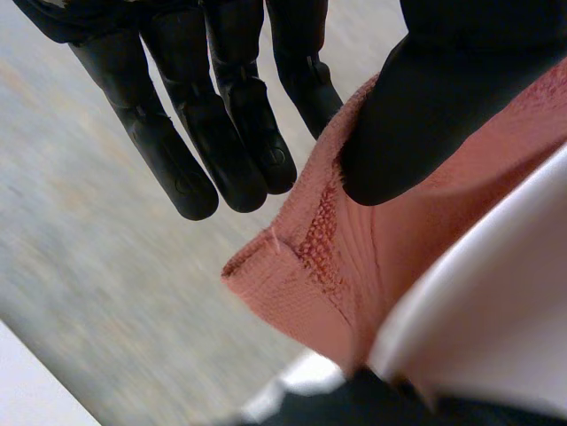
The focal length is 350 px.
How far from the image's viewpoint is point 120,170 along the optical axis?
0.52 meters

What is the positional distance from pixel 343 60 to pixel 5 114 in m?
0.49

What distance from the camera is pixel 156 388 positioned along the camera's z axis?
526 mm

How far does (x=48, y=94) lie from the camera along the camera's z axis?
503 mm

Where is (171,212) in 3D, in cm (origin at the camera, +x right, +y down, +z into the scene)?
(-17.0, -0.5, 52.4)

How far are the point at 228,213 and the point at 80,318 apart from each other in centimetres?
27.1

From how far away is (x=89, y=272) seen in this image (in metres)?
0.52

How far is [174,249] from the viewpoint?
1.730 feet

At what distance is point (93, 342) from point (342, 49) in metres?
0.57

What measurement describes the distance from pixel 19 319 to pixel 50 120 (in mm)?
296

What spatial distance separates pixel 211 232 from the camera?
1.744ft

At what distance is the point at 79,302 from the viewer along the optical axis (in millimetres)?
516

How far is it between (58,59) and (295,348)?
0.56 metres

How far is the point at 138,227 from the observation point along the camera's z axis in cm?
52.2

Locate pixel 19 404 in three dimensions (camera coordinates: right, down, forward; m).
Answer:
(-0.368, 0.261, 0.480)

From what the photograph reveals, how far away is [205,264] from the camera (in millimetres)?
531

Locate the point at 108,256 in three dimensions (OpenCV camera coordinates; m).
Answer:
(-0.264, 0.061, 0.519)

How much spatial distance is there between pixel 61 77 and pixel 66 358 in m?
0.42
